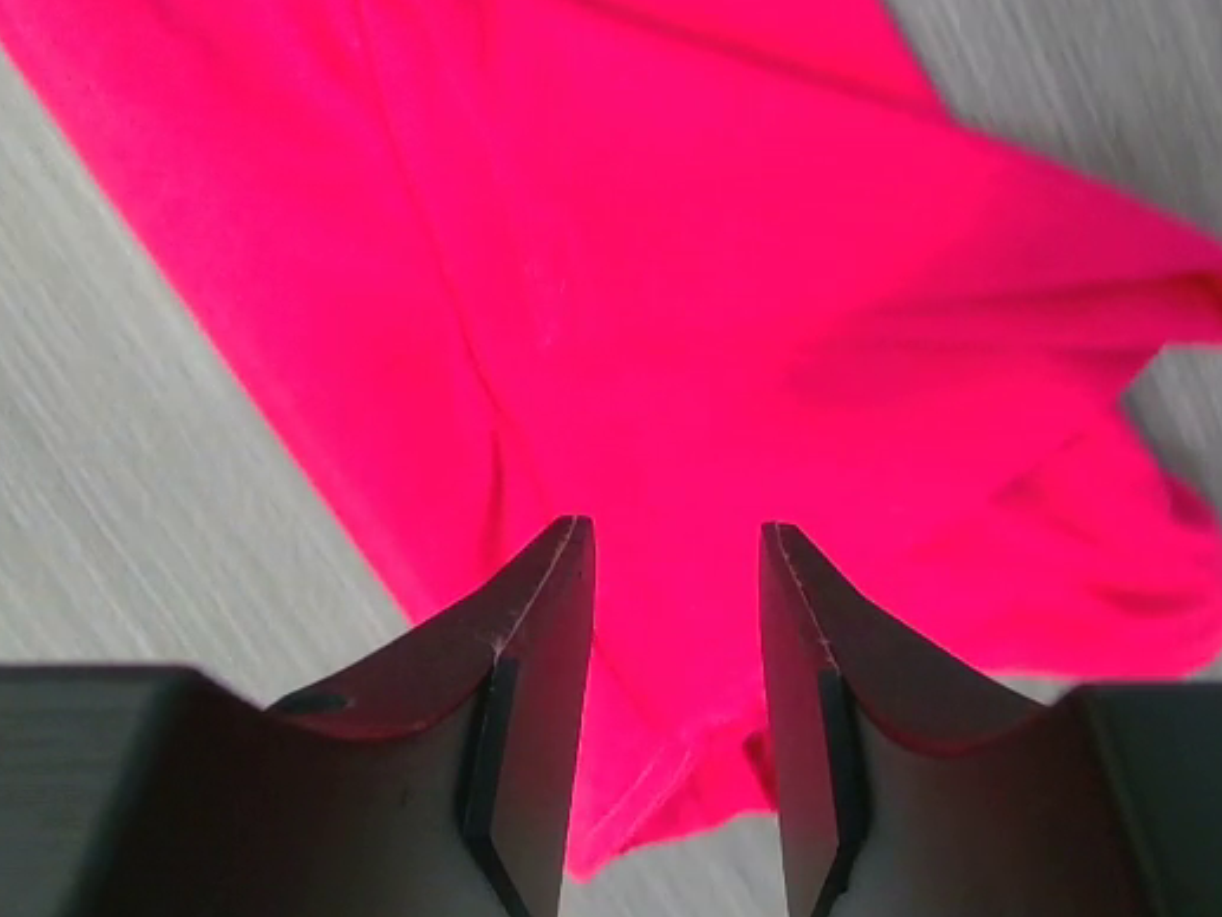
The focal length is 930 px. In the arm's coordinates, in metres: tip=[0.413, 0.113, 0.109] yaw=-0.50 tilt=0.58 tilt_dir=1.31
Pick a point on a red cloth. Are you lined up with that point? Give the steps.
Red cloth: pixel (561, 192)
Going straight down, the gripper lands at: (731, 395)
Offset right in the image ≈ -0.041 m
Offset up in the image ≈ 0.048 m
Image right, in the arm's axes = (cos(yaw), sin(yaw)) = (cos(-0.50), sin(-0.50)) = (0.878, -0.479)
Image up, in the arm's axes = (-sin(yaw), cos(yaw)) = (0.479, 0.878)
Move = offset right * image right + offset up * image up = -0.041 * (0.878, -0.479) + 0.048 * (0.479, 0.878) = (-0.013, 0.062) m
Target = tip + move = (0.413, 0.113) + (-0.013, 0.062) = (0.400, 0.175) m
Distance to move = sqrt((-0.013)^2 + 0.062^2) = 0.063 m
Lined up (within 0.02 m)? 0.063 >= 0.02, so no
